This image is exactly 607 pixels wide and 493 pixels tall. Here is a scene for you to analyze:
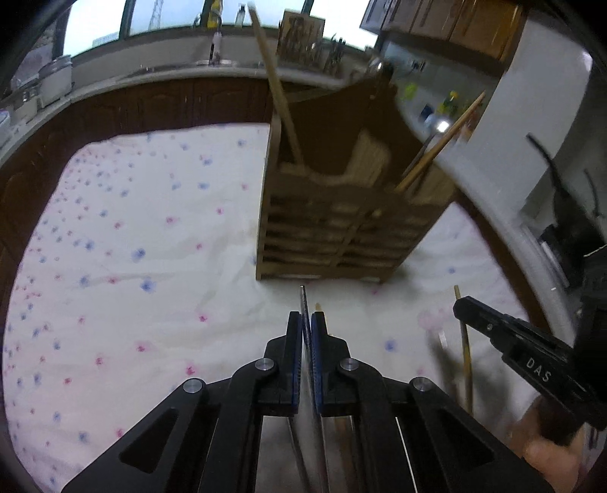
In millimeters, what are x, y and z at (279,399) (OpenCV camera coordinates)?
(-8, 45, 65)

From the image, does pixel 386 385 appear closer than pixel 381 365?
Yes

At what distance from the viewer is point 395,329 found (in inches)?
9.88

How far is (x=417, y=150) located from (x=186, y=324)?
0.880 ft

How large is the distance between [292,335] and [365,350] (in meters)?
0.149

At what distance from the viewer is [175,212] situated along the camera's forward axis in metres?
0.257

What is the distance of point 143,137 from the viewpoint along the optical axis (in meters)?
0.346

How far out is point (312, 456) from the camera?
14.5 centimetres

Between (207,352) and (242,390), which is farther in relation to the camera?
(207,352)

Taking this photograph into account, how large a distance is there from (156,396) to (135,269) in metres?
0.131

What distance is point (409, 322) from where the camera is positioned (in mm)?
261

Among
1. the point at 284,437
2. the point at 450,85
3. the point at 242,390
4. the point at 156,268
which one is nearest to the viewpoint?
the point at 242,390

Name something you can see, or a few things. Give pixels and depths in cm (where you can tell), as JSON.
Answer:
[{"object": "thin metal rod", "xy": [302, 299]}, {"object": "thin wooden stick", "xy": [464, 341]}, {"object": "long wooden handle", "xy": [276, 94]}, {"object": "flowered cloth", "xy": [132, 247], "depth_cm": 21.6}, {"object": "wooden utensil holder", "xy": [341, 235]}]

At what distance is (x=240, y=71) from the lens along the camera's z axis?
837 mm

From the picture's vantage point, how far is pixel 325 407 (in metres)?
0.063

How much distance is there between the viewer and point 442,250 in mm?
370

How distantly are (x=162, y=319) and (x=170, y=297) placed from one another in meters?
0.023

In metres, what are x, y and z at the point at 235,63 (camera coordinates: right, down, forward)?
(-0.399, -1.108, 0.998)
